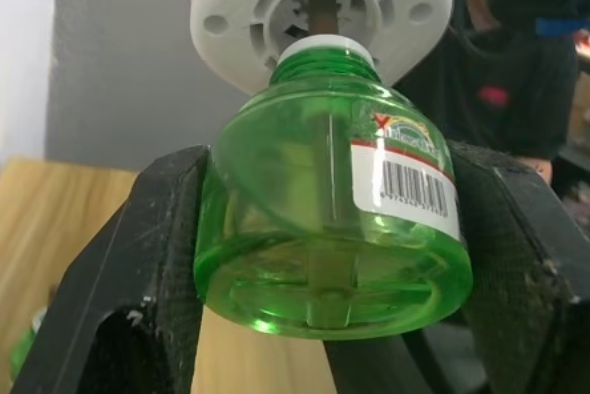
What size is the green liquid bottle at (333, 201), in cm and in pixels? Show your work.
True span ≈ 5.5 cm
Opposite edges: (333, 35), (333, 340)
Span in the image = 340 − 35 = 305 px
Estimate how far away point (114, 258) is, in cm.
6.4
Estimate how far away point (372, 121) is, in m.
0.076
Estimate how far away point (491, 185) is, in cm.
7.5
